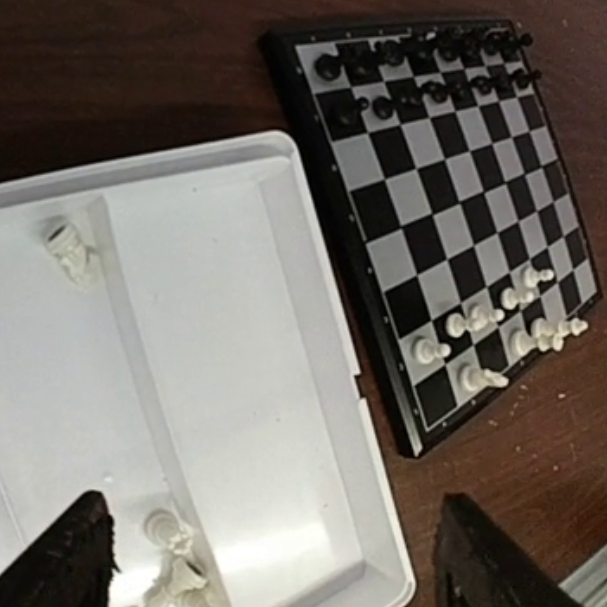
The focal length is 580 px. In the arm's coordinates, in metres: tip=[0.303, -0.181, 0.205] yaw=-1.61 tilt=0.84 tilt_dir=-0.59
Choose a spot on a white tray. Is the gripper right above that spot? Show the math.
White tray: at (187, 386)
Going straight down, the gripper lands at: (71, 425)
Offset right in the picture ≈ 0.059 m
Offset up in the picture ≈ 0.021 m
Picture right, in the arm's axes = (cos(yaw), sin(yaw)) = (cos(-1.61), sin(-1.61)) = (-0.039, -0.999)
Picture up, in the arm's axes = (-sin(yaw), cos(yaw)) = (0.999, -0.039)
Move = offset right · picture right + offset up · picture up = 0.059 · (-0.039, -0.999) + 0.021 · (0.999, -0.039) = (0.019, -0.060) m
Target = tip + move = (0.303, -0.181) + (0.019, -0.060) = (0.322, -0.241) m
Length of the move = √(0.019² + (-0.060)²) = 0.063 m
Lined up (within 0.02 m)? 0.063 ≥ 0.02, so no
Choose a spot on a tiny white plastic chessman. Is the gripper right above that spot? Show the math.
Tiny white plastic chessman: at (429, 351)
Going straight down, the gripper lands at: (71, 425)
Offset right in the picture ≈ 0.213 m
Offset up in the picture ≈ 0.041 m
Picture right, in the arm's axes = (cos(yaw), sin(yaw)) = (cos(-1.61), sin(-1.61)) = (-0.039, -0.999)
Picture up, in the arm's axes = (-sin(yaw), cos(yaw)) = (0.999, -0.039)
Move = offset right · picture right + offset up · picture up = 0.213 · (-0.039, -0.999) + 0.041 · (0.999, -0.039) = (0.033, -0.214) m
Target = tip + move = (0.303, -0.181) + (0.033, -0.214) = (0.336, -0.395) m
Length of the move = √(0.033² + (-0.214)²) = 0.217 m
Lined up (within 0.02 m)? 0.217 ≥ 0.02, so no
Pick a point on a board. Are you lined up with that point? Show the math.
Board: at (417, 118)
Going straight down, the gripper lands at: (71, 425)
Offset right in the picture ≈ 0.214 m
Offset up in the picture ≈ 0.202 m
Picture right, in the arm's axes = (cos(yaw), sin(yaw)) = (cos(-1.61), sin(-1.61)) = (-0.039, -0.999)
Picture up, in the arm's axes = (-sin(yaw), cos(yaw)) = (0.999, -0.039)
Move = offset right · picture right + offset up · picture up = 0.214 · (-0.039, -0.999) + 0.202 · (0.999, -0.039) = (0.193, -0.222) m
Target = tip + move = (0.303, -0.181) + (0.193, -0.222) = (0.496, -0.403) m
Length of the move = √(0.193² + (-0.222)²) = 0.294 m
Lined up (within 0.02 m)? 0.294 ≥ 0.02, so no
